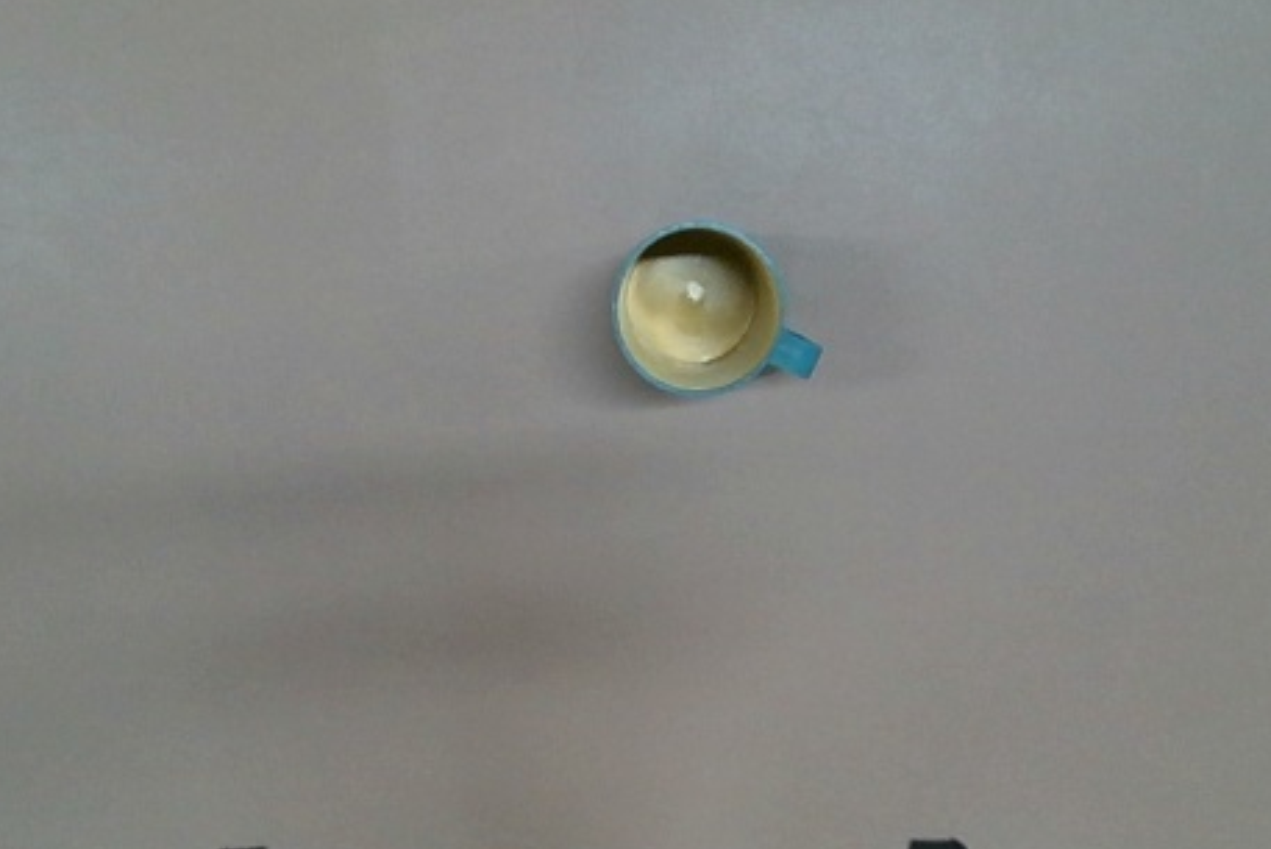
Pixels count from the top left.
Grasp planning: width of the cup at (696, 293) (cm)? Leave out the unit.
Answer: 9.3
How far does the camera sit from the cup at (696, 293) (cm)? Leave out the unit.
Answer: 60.0
